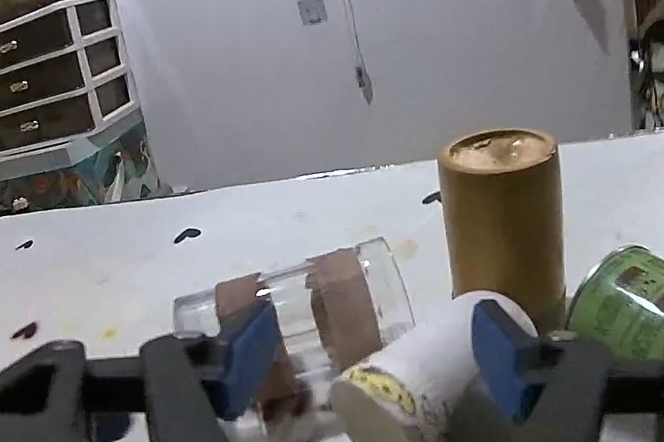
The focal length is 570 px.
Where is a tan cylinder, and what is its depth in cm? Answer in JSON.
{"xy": [499, 178], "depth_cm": 29.4}
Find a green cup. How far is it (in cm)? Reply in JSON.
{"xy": [639, 302], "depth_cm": 24.9}
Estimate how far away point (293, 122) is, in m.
1.304
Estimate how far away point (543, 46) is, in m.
1.170
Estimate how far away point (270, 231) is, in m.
0.555
